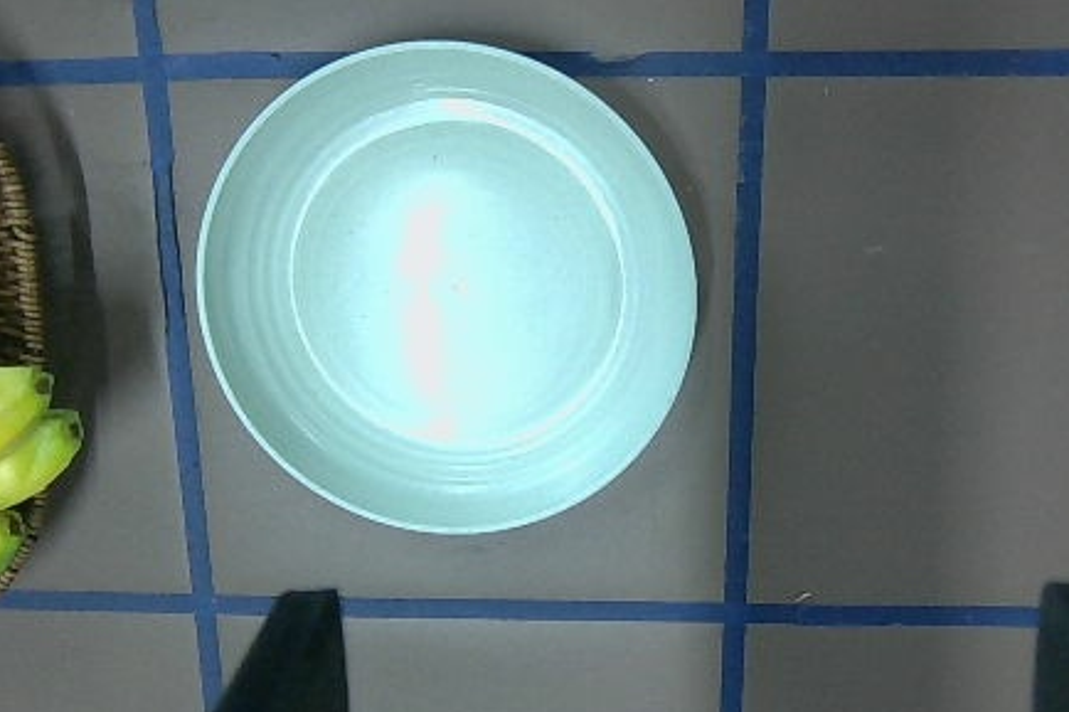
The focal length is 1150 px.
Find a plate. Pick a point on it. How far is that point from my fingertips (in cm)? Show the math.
Where the fingertips would meet: at (689, 608), depth ≈ 15.9 cm
Plate: at (447, 264), depth ≈ 46.7 cm
Ahead = object depth − fingertip depth = 46.7 − 15.9 = 30.8 cm
Right of the fingertips ≈ -7.6 cm
Down from the fingertips ≈ -6.5 cm
Distance = √(ahead² + right² + down²) = √(30.8² + (-7.6)² + (-6.5)²) = 32.4 cm
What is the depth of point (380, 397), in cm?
48.4
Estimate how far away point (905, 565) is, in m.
0.50
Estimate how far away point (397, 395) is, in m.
0.48
